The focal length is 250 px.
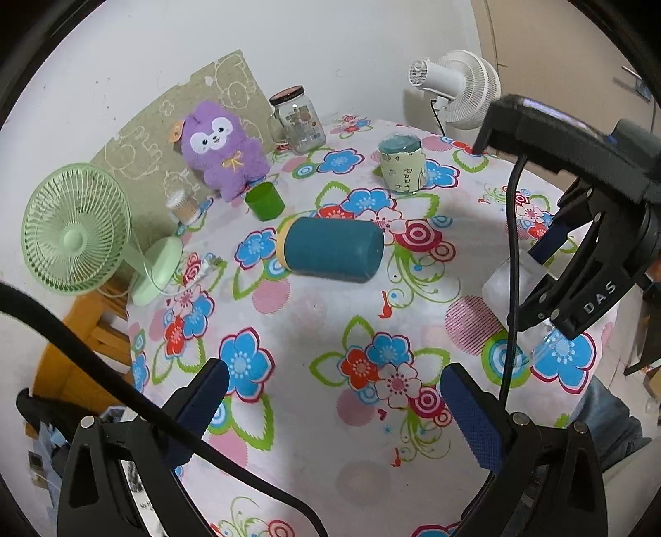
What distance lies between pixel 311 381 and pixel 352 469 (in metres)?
0.098

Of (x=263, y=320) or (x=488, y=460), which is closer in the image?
(x=488, y=460)

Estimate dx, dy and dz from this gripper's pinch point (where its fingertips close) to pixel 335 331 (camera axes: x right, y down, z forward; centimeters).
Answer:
(0.3, 1.1, 13.2)

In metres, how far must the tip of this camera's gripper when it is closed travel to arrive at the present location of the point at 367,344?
0.120

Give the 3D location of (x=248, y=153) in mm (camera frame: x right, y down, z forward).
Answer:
(-170, -271, 442)

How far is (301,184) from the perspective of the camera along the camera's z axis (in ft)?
1.397

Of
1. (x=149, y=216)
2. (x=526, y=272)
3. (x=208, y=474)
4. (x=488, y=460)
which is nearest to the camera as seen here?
(x=488, y=460)

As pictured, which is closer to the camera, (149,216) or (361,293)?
(361,293)

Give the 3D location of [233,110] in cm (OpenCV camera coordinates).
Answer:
(-22.8, -40.6, 44.4)

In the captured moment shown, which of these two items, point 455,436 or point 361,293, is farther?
point 361,293

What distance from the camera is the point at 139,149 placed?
36.2cm

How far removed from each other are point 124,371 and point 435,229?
3.069 feet

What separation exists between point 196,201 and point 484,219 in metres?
0.590

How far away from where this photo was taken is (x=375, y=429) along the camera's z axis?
0.199 meters

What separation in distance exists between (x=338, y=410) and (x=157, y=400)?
0.939 feet

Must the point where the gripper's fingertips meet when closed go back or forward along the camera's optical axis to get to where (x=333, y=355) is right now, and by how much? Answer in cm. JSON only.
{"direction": "forward", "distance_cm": 11.9}

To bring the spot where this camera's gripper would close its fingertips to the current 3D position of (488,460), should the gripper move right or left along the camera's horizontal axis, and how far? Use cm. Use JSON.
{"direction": "right", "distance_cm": 5.3}

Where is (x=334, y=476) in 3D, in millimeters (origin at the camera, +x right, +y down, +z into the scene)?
(2, 172, 186)

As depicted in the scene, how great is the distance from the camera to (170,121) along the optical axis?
372mm

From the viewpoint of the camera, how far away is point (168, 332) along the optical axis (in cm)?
35.0

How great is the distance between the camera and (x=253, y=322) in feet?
0.990

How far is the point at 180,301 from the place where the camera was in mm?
376

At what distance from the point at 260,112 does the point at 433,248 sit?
518 mm

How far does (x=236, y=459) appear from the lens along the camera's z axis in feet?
0.714

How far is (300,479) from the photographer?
7.55 inches

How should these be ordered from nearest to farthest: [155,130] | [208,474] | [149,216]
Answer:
[208,474], [155,130], [149,216]

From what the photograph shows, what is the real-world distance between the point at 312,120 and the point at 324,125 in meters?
0.147
